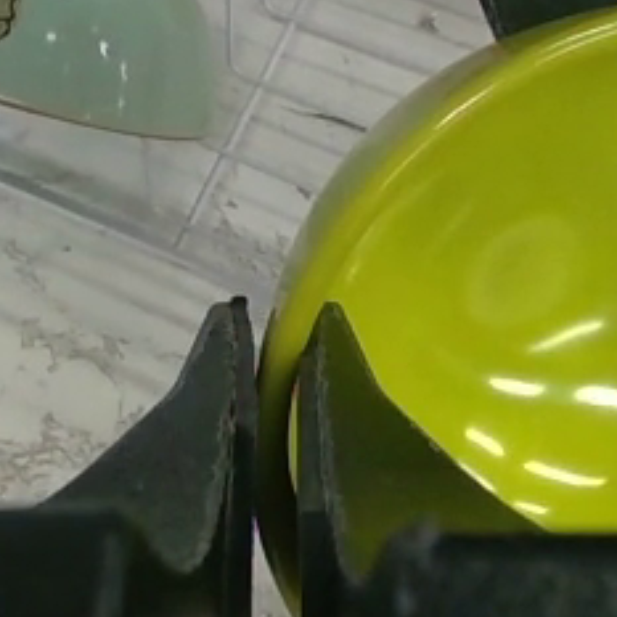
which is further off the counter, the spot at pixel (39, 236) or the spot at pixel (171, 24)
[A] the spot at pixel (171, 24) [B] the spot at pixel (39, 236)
[A] the spot at pixel (171, 24)

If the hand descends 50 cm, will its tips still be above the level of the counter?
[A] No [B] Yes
[A] No

